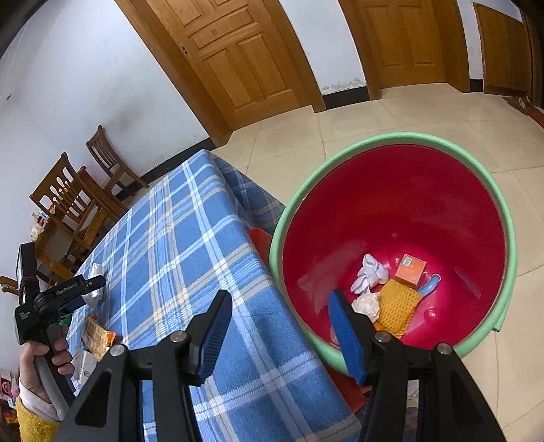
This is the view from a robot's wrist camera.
Prompt: The surface at (187,98) or the surface at (262,193): which one is nearer the camera?
Response: surface at (262,193)

Prompt: The surface at (343,267) or the surface at (435,151): which one is nearer the camera?
Response: surface at (435,151)

Prompt: The surface at (436,204) or the surface at (294,346): which one is nearer the camera?
Response: surface at (294,346)

Prompt: What distance is the surface at (203,397) from the camera at in inches? Leave out the unit.
Response: 4.5

